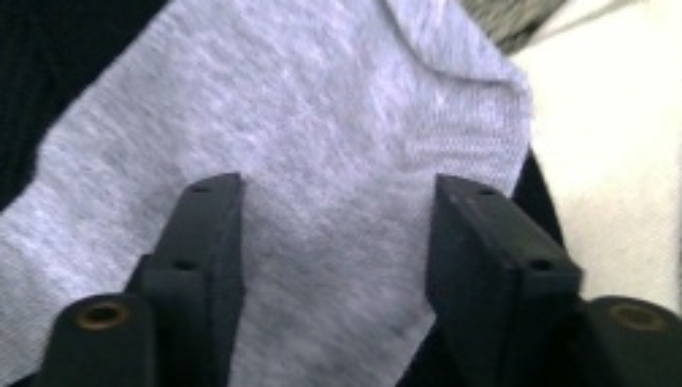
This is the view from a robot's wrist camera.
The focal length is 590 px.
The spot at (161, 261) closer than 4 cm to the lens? no
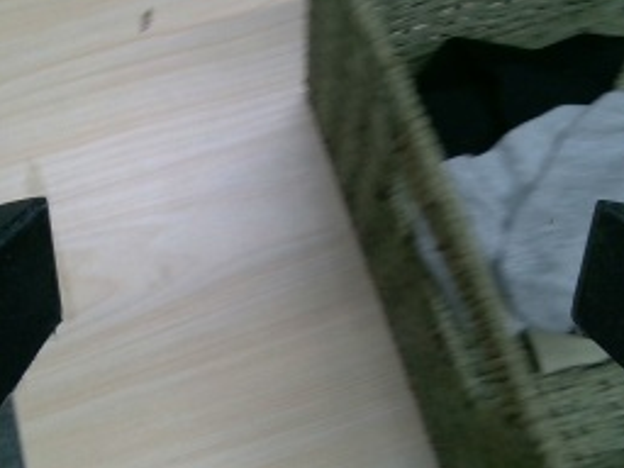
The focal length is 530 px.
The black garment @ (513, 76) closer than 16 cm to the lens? no
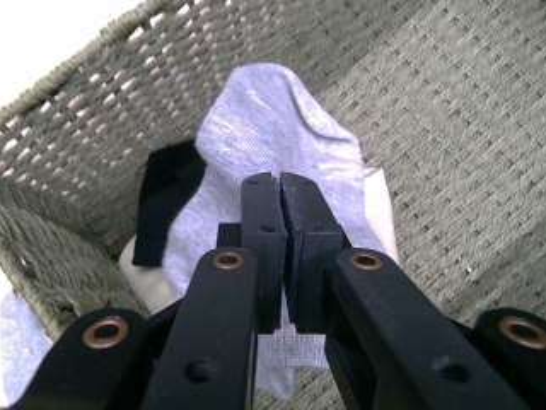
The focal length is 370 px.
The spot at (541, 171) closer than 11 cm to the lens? no
